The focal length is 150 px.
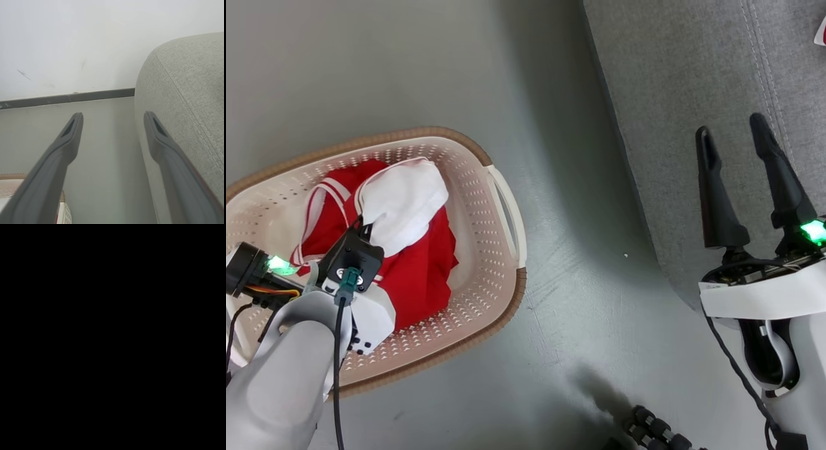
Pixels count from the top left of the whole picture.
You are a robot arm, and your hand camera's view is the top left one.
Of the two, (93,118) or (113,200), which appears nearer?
(113,200)

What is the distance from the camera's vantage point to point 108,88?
0.741m

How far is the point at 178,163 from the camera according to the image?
72 mm

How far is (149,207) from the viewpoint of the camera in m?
0.427

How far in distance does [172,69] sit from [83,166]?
415 millimetres

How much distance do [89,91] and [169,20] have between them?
1.414 feet

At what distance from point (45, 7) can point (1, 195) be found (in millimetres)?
587

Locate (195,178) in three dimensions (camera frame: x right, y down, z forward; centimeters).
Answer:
(3.5, 2.8, 6.5)

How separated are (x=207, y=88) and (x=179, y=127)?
63 millimetres

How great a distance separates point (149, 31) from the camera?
1.874ft

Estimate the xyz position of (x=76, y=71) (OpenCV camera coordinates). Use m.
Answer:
(-0.158, -0.178, 0.667)

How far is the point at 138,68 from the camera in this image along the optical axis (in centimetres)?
67.6

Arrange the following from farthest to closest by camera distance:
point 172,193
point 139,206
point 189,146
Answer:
1. point 139,206
2. point 189,146
3. point 172,193

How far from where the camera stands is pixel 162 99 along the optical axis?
0.263 metres

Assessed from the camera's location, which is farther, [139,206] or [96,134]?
[96,134]

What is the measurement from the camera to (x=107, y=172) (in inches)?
19.93

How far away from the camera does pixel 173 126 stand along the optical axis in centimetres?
22.3

